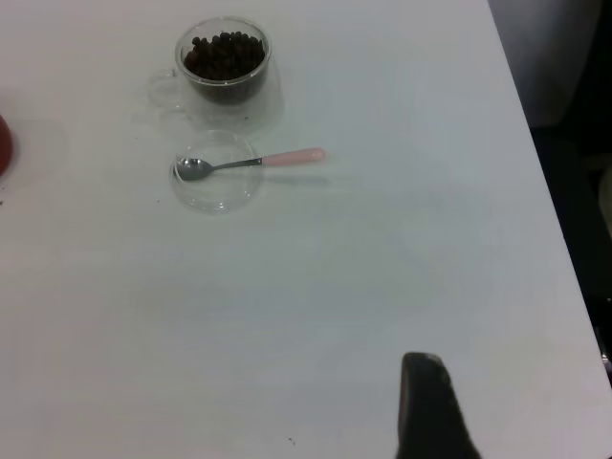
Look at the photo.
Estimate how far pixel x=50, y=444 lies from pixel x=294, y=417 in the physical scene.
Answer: Roughly 18.5 centimetres.
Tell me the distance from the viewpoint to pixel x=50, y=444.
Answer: I'd say 44.4 centimetres.
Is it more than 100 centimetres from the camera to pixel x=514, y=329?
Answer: no
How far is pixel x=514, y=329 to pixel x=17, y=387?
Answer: roughly 40.1 centimetres
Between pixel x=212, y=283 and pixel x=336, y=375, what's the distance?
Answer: That's roughly 13.2 centimetres.
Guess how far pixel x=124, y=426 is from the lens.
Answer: Looks like 44.9 centimetres.
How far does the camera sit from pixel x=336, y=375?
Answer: Pixel x=336, y=375 sits about 46.3 centimetres away.
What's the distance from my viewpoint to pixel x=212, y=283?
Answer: Approximately 50.4 centimetres.
